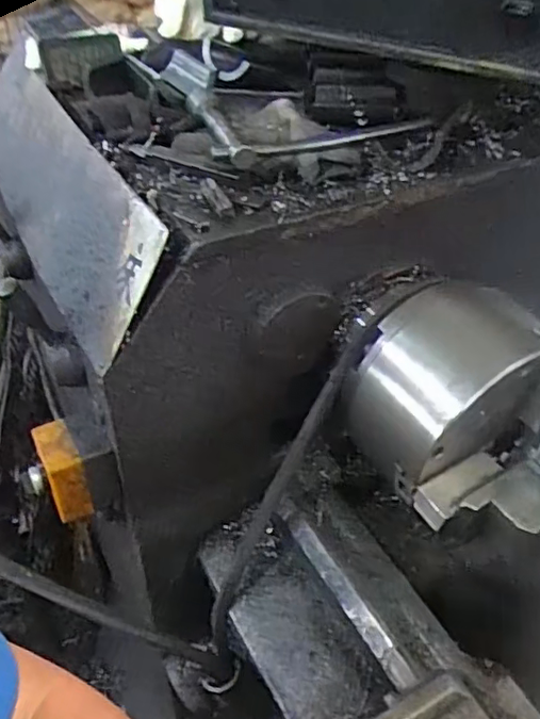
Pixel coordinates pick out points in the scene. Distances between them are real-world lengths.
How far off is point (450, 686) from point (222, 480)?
29.6 centimetres

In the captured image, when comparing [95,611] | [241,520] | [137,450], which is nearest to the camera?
[137,450]

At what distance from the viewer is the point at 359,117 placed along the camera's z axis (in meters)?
0.669

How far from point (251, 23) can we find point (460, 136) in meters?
0.239

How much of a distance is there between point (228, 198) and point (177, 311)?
10.3 cm

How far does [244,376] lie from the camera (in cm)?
59.8

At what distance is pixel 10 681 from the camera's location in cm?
34.2

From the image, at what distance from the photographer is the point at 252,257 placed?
1.763 feet

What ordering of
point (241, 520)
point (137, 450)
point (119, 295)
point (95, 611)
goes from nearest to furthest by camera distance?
point (119, 295), point (137, 450), point (95, 611), point (241, 520)

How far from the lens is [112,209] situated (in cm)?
55.4

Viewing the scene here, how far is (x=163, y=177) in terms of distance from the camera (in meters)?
0.581

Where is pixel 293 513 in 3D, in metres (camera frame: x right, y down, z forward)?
(0.025, 0.167, 0.682)

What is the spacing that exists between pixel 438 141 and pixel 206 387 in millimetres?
333

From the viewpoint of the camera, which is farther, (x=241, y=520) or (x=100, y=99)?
(x=241, y=520)

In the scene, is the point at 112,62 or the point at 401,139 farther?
the point at 112,62

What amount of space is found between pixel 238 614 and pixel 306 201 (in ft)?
1.460

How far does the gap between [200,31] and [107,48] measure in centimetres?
10.9

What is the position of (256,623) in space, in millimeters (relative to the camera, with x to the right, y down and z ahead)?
(-15, 284, 680)

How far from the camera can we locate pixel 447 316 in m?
0.559

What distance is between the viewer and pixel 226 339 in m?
0.567

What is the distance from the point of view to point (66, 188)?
624mm

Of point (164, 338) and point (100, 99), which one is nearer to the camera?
point (164, 338)

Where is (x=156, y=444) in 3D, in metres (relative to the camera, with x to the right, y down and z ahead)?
(-0.106, 0.079, 0.594)
